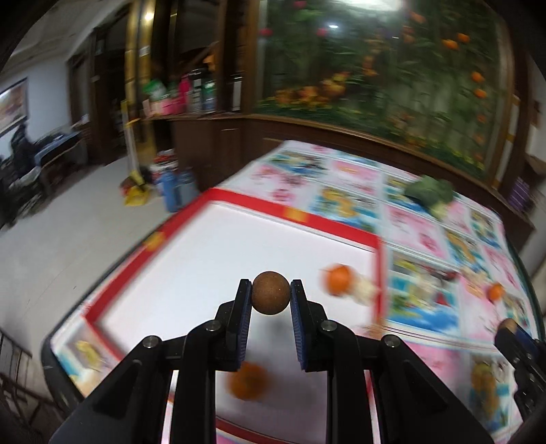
### Is the gap between the camera and the spot at x=346, y=124 smaller than 270 centimetres?
yes

### Work out whether the spot at x=413, y=319 or the spot at x=209, y=86 is the more distant one.
the spot at x=209, y=86

### I want to know how far the spot at x=315, y=286 is from the camera. Give it in centimeters.
about 22.5 centimetres

### Which has the larger depth value, the spot at x=119, y=209 or the spot at x=209, y=254?
the spot at x=119, y=209

### How far off is the spot at x=367, y=260 from whoever took this picture (centimeters)?
about 26.6 centimetres

### What is the true 3D distance from the spot at x=209, y=254 to the spot at x=346, y=124 (centimeters)?
about 126.4 centimetres

